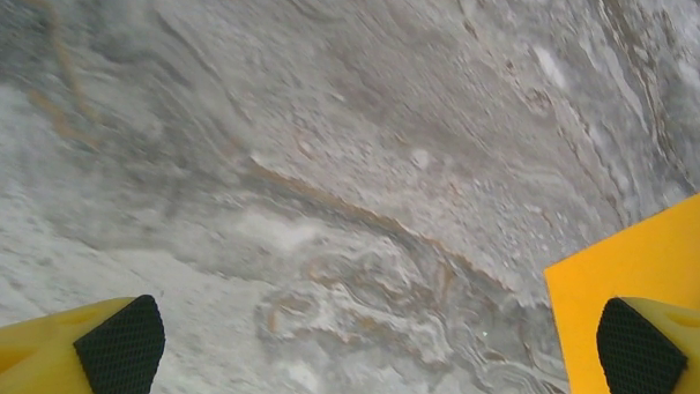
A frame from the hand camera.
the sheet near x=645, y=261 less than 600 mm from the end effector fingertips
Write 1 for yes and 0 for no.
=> 1
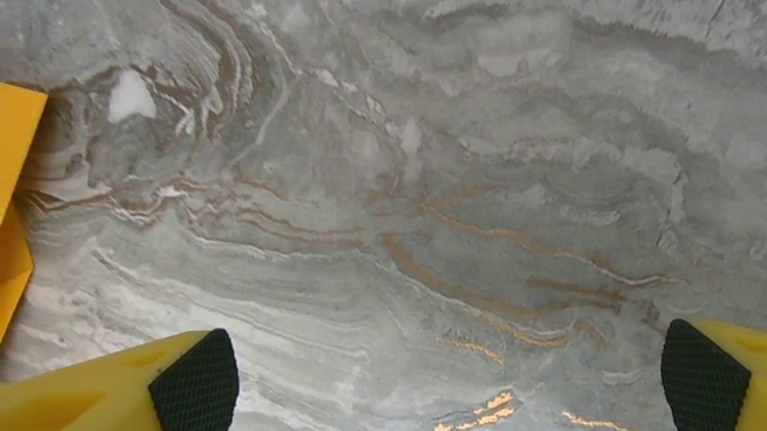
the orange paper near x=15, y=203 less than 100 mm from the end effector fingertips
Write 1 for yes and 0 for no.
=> 0
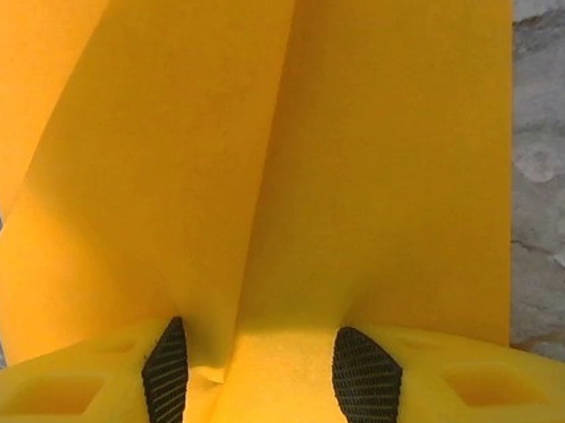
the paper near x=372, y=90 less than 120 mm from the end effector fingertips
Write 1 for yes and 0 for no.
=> 1
